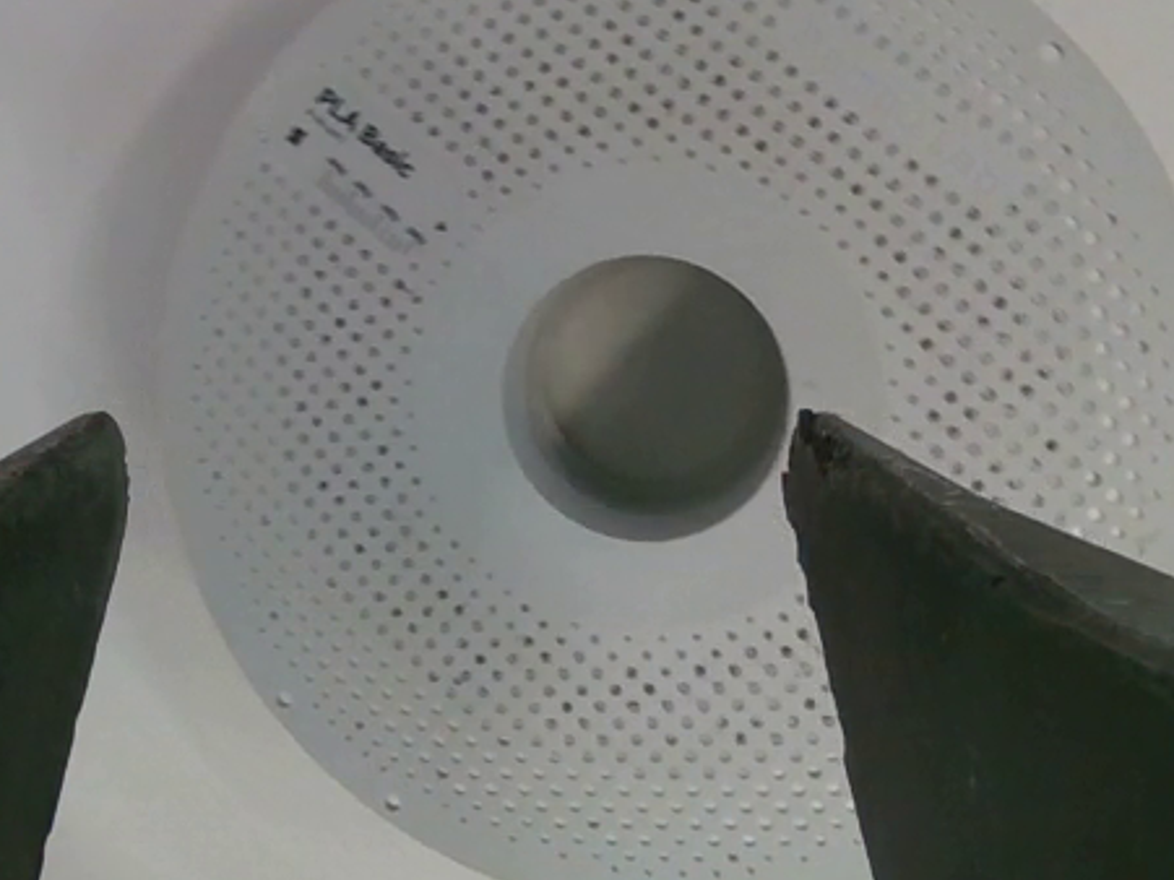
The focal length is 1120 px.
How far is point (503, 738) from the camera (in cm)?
22.0
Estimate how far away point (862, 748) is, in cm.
12.2
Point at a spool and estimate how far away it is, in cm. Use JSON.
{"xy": [678, 170], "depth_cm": 21.0}
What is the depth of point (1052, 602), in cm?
8.4
